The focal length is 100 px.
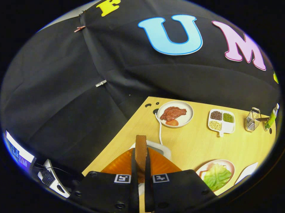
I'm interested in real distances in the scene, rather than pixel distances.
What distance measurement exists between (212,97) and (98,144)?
1.04m

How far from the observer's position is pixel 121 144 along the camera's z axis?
18.24 inches

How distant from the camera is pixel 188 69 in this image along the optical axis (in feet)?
1.57

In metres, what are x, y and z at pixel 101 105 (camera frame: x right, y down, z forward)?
(-0.370, -0.010, 0.830)

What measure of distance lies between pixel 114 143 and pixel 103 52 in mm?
804

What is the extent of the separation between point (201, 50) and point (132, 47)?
0.43 metres

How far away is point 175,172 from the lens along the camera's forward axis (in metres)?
0.06

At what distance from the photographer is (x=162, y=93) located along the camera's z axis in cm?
72.7

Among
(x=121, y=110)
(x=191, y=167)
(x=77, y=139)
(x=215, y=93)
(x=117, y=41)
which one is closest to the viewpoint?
(x=191, y=167)

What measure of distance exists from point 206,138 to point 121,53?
80.8 centimetres

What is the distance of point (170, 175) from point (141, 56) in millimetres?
674

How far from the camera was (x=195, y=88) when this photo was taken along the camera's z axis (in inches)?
21.34

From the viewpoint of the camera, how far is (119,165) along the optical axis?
84 mm

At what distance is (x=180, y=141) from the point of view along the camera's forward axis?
39.5 cm

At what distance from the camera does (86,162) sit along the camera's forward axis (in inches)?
26.16

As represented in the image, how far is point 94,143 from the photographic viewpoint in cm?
76.7

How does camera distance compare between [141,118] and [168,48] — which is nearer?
[168,48]

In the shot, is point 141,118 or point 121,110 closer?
point 141,118

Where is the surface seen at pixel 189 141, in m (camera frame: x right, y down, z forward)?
(0.214, 0.179, 0.374)

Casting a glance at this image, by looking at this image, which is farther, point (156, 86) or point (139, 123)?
point (156, 86)

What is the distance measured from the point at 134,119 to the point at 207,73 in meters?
0.55

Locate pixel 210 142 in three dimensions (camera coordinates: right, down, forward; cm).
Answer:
(30.2, 18.1, 32.7)

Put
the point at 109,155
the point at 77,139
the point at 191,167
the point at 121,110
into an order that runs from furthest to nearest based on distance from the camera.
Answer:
1. the point at 121,110
2. the point at 77,139
3. the point at 109,155
4. the point at 191,167
